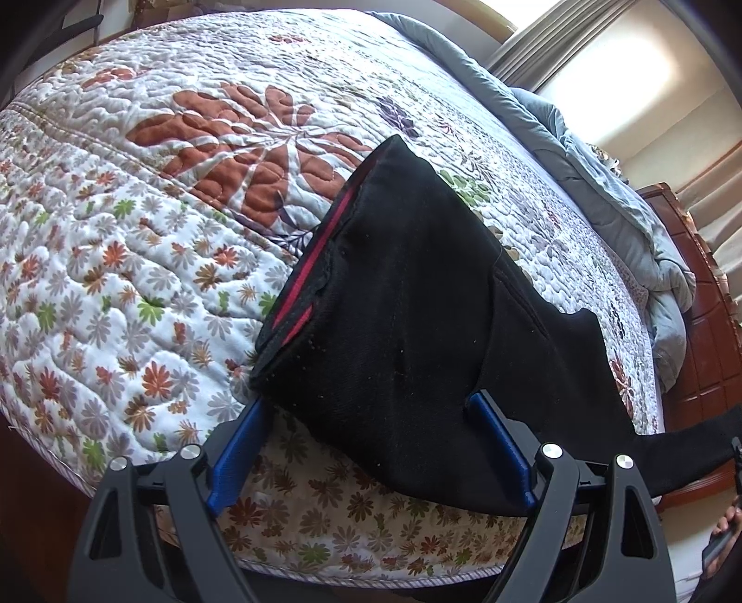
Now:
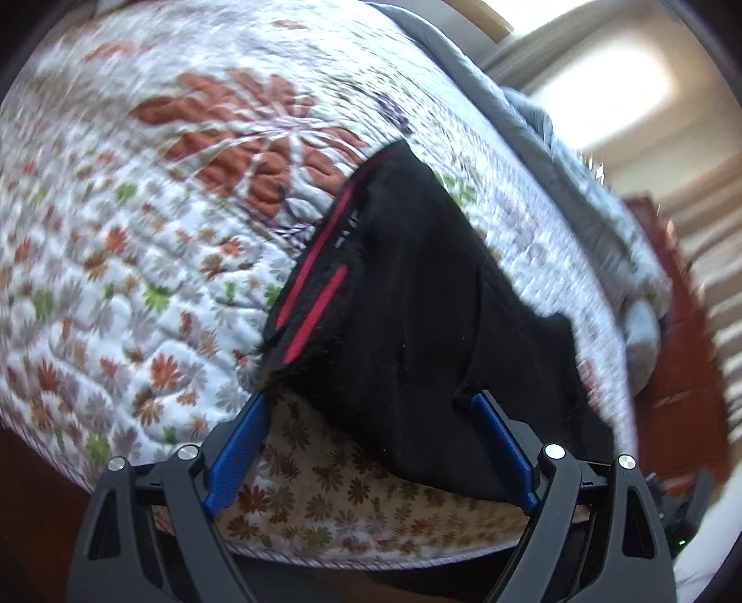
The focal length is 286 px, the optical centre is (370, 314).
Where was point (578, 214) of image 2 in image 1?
[597, 209]
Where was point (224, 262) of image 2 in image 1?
[218, 272]
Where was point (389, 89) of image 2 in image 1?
[393, 94]
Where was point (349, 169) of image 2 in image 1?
[348, 173]
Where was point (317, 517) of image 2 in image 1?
[314, 532]
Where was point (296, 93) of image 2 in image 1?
[293, 103]
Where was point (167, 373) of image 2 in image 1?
[159, 381]
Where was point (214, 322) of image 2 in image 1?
[207, 332]
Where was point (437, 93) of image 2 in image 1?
[444, 95]
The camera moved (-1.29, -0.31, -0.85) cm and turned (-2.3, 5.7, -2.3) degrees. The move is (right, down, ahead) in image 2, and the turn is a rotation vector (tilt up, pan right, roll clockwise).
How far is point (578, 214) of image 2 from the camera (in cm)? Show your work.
Match in image 1: (597, 209)
Lens distortion: too large to triangulate
Estimated depth ≈ 75.0 cm
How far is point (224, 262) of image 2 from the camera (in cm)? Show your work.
Match in image 1: (218, 272)
Lens distortion: too large to triangulate
Estimated depth ≈ 11.7 cm
